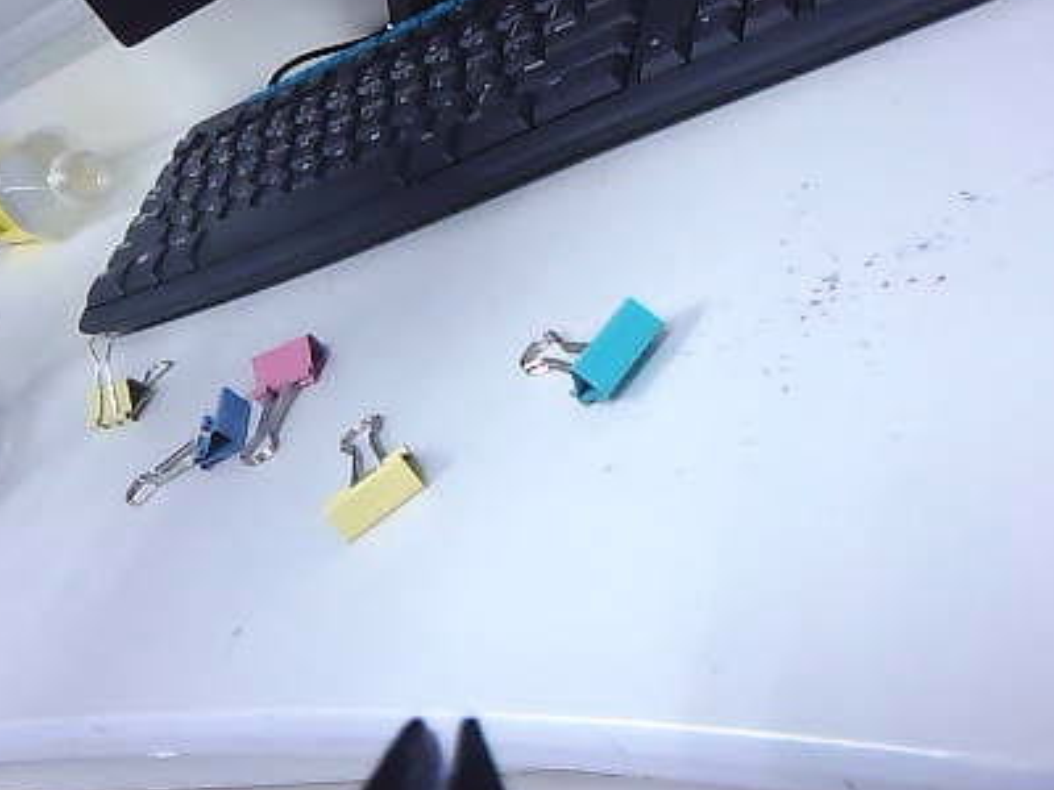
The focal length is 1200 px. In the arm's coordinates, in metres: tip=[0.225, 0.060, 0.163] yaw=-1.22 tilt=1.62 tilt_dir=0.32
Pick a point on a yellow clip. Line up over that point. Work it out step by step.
Yellow clip: at (375, 491)
Where the gripper would land: below the picture
Offset right in the picture ≈ -0.100 m
Offset up in the picture ≈ 0.186 m
Picture right, in the arm's axes = (cos(yaw), sin(yaw)) = (cos(-1.22), sin(-1.22)) = (0.344, -0.939)
Picture up, in the arm's axes = (-sin(yaw), cos(yaw)) = (0.939, 0.344)
Move = offset right * picture right + offset up * picture up = -0.100 * (0.344, -0.939) + 0.186 * (0.939, 0.344) = (0.140, 0.158) m
Target = tip + move = (0.225, 0.060) + (0.140, 0.158) = (0.365, 0.218) m
Distance to move = sqrt(0.140^2 + 0.158^2) = 0.211 m
Lined up before the move (within 0.02 m)? 0.211 >= 0.02, so no
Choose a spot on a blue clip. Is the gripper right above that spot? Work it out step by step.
Blue clip: at (604, 364)
Where the gripper would land: below the picture
Offset right in the picture ≈ -0.028 m
Offset up in the picture ≈ 0.184 m
Picture right, in the arm's axes = (cos(yaw), sin(yaw)) = (cos(-1.22), sin(-1.22)) = (0.344, -0.939)
Picture up, in the arm's axes = (-sin(yaw), cos(yaw)) = (0.939, 0.344)
Move = offset right * picture right + offset up * picture up = -0.028 * (0.344, -0.939) + 0.184 * (0.939, 0.344) = (0.163, 0.090) m
Target = tip + move = (0.225, 0.060) + (0.163, 0.090) = (0.388, 0.150) m
Distance to move = sqrt(0.163^2 + 0.090^2) = 0.186 m
Lined up (within 0.02 m)? 0.186 >= 0.02, so no
